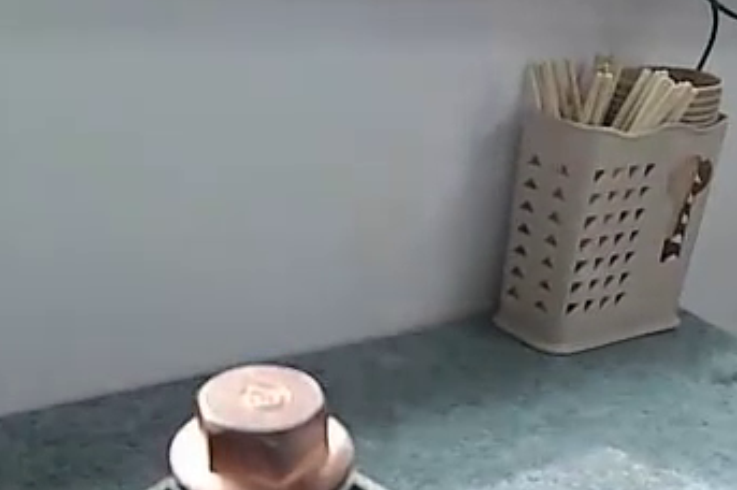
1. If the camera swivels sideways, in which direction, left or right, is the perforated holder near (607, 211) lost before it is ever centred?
left
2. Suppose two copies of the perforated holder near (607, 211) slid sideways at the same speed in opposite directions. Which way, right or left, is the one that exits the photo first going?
right
